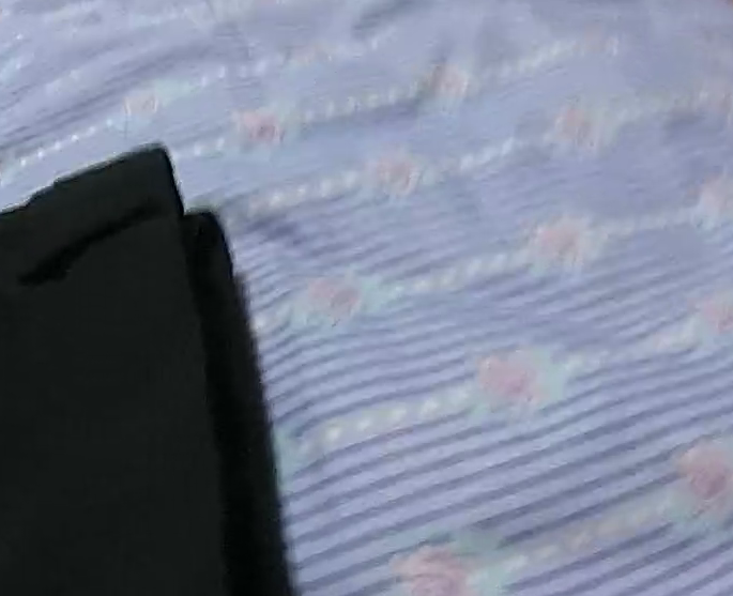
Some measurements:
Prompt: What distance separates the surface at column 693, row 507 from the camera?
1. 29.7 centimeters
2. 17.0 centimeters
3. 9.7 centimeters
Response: 2. 17.0 centimeters

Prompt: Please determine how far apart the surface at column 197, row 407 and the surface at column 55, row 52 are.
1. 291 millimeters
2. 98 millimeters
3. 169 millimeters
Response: 1. 291 millimeters

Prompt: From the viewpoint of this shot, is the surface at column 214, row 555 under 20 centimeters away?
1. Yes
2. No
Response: 1. Yes

